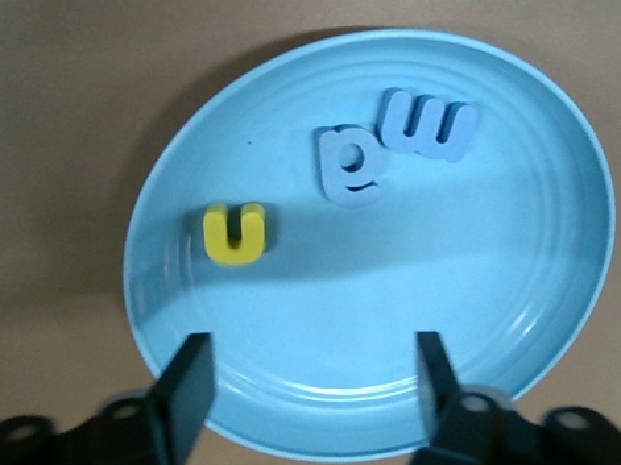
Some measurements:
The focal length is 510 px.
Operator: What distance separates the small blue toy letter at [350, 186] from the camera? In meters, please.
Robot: 0.200 meters
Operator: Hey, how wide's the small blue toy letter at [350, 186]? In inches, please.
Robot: 1.0 inches
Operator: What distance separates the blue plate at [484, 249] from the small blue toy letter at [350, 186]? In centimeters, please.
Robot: 7.2 centimeters
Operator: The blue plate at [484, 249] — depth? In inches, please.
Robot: 9.0 inches
